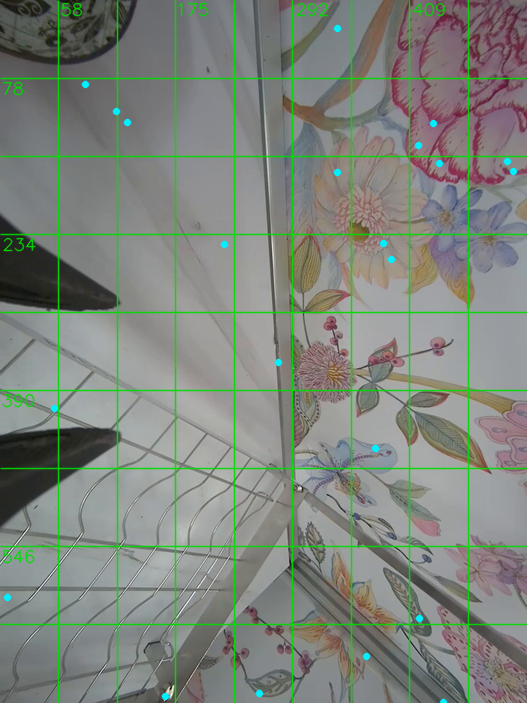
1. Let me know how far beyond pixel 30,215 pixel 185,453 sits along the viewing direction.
12.2 cm
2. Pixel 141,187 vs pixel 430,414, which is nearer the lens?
pixel 141,187
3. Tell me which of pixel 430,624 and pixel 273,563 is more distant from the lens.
pixel 273,563
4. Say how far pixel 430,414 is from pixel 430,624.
34.6 cm
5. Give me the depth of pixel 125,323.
25.0 cm
